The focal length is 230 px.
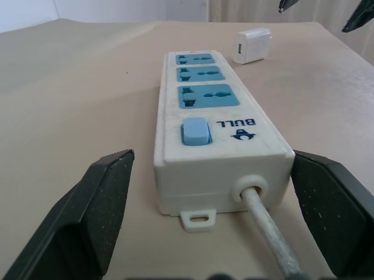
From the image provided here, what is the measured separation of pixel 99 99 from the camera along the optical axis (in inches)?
8.62

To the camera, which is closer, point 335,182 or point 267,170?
point 335,182

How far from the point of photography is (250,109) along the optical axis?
11.7cm

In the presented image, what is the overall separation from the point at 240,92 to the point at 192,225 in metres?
0.082

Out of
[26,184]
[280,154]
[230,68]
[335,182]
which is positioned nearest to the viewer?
[335,182]

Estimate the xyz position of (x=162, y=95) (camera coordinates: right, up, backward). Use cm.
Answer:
(-1.5, 2.7, -13.9)

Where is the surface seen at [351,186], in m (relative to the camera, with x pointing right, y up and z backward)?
(0.047, -0.013, -0.065)

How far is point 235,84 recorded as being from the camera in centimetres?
14.9

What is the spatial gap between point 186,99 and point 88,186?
0.263 ft

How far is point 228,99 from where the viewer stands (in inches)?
5.15

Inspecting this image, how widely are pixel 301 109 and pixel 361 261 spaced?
0.152 meters

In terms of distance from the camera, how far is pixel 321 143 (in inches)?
5.92

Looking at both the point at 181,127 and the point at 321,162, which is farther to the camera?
the point at 181,127

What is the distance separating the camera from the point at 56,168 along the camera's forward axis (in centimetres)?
13.8

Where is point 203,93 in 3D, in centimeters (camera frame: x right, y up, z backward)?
(1.0, 2.9, -13.9)

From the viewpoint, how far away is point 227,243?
0.095 meters

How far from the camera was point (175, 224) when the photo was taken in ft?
0.337

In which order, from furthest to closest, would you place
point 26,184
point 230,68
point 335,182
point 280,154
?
point 230,68 → point 26,184 → point 280,154 → point 335,182

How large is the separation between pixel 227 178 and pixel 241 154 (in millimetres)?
12

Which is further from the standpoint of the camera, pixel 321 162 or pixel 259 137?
pixel 259 137

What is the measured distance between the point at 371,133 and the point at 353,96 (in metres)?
0.066

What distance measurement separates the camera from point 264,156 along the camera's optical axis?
3.45 inches
